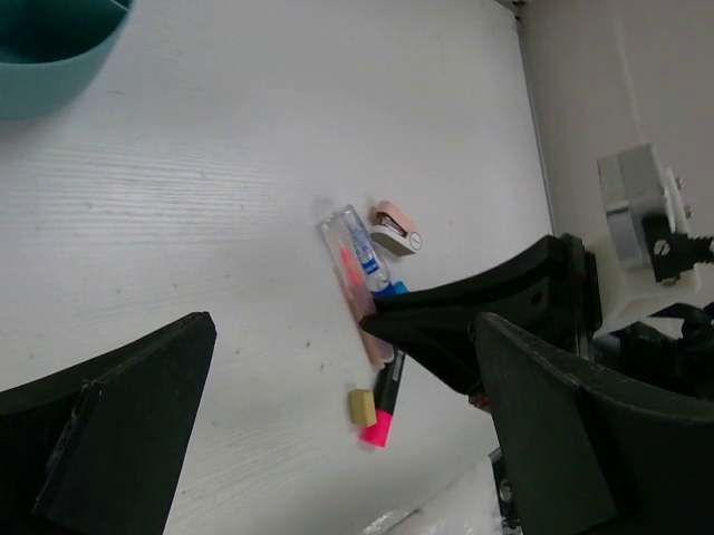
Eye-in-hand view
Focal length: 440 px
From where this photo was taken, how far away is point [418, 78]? 22.5 inches
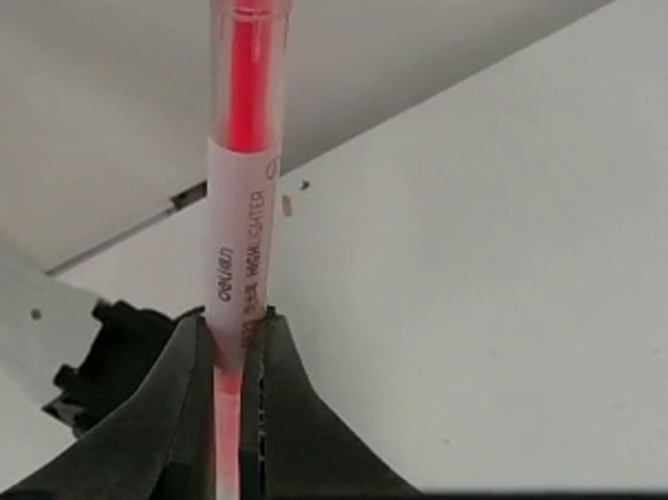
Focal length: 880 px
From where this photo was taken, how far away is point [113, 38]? 28.5 inches
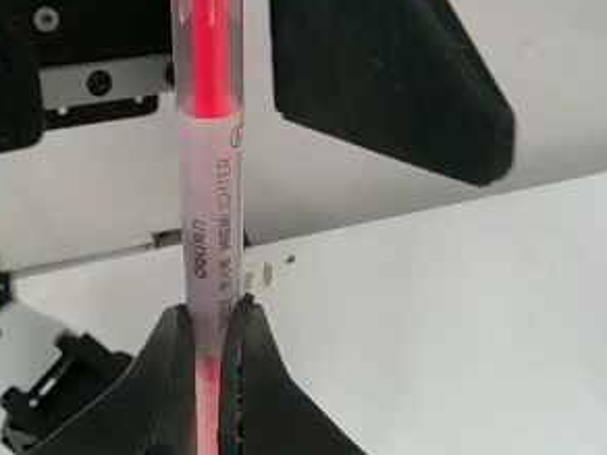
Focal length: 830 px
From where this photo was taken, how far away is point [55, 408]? 17.7 inches
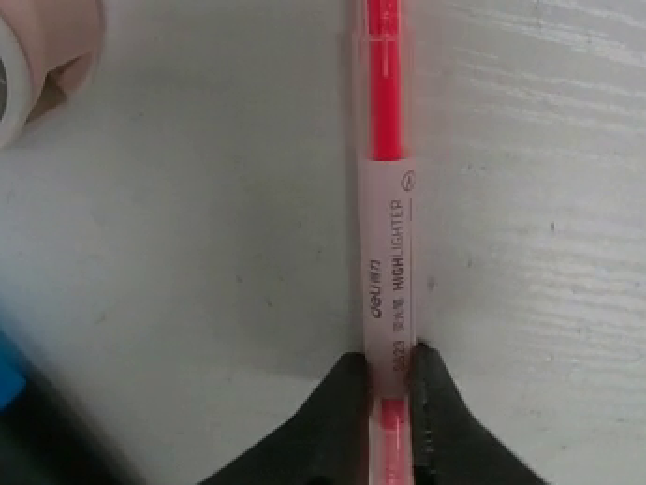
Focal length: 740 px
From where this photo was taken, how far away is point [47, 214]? 5.6 inches
